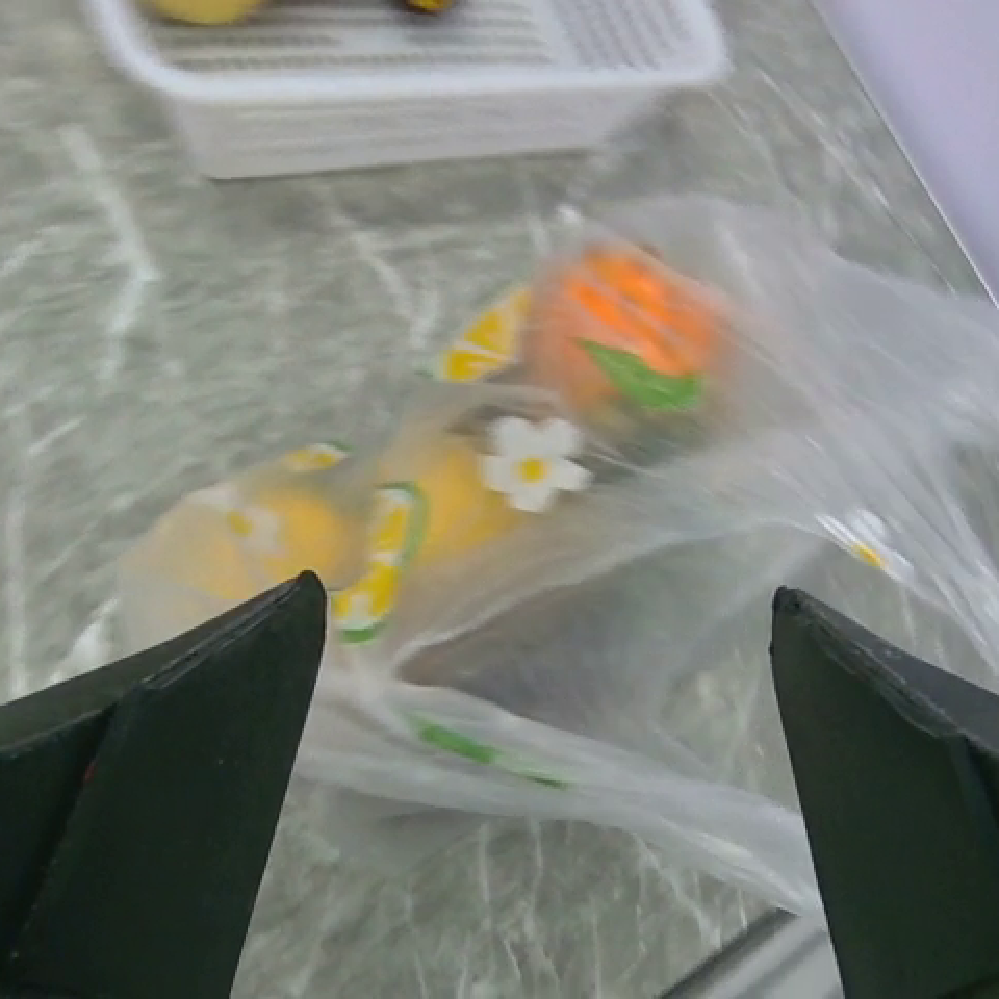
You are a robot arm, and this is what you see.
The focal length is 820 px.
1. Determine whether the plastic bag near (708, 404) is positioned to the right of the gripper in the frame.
Yes
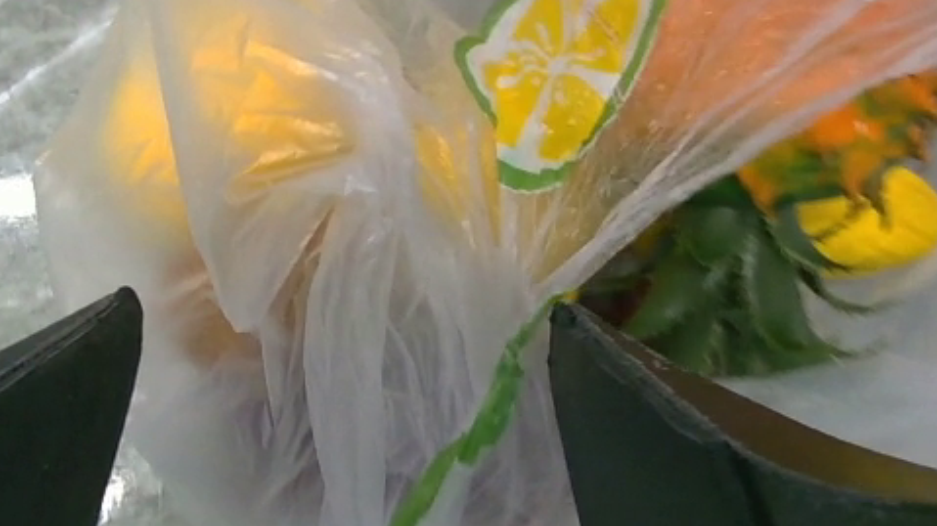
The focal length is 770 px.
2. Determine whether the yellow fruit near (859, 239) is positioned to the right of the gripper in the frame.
Yes
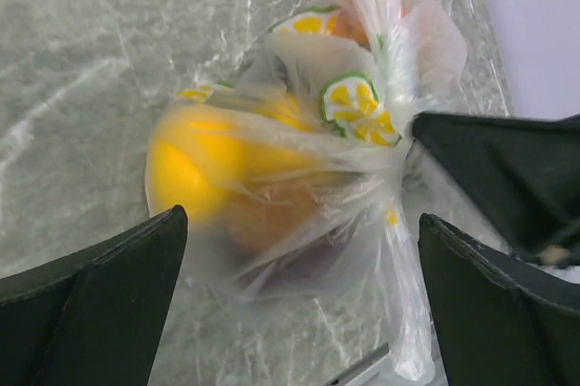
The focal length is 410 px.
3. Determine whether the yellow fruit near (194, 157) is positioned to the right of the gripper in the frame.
No
